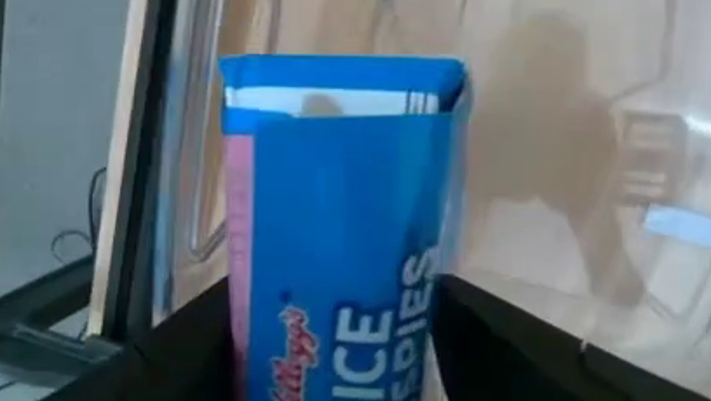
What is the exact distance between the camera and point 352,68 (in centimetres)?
7.0

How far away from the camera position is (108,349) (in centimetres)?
23.8

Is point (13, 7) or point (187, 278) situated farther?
point (13, 7)

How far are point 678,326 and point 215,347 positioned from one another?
0.181 meters

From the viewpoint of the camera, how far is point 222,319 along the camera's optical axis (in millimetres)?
82

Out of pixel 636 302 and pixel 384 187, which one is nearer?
pixel 384 187

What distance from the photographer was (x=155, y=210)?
23.2 centimetres

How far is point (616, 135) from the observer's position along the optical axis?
19.4cm

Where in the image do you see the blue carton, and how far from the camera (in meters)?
(340, 260), 0.071 meters

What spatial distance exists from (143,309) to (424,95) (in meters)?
0.215

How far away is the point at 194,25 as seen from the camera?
21.1 centimetres

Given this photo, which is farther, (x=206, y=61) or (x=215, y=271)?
(x=215, y=271)

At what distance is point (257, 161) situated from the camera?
0.227 feet

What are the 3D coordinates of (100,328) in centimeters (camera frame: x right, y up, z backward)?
(-11.6, -5.8, -24.4)

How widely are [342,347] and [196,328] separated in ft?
0.071

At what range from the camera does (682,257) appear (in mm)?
197

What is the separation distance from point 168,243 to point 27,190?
1298 mm

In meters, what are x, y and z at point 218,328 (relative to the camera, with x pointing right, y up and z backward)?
(-0.020, -0.018, -0.079)
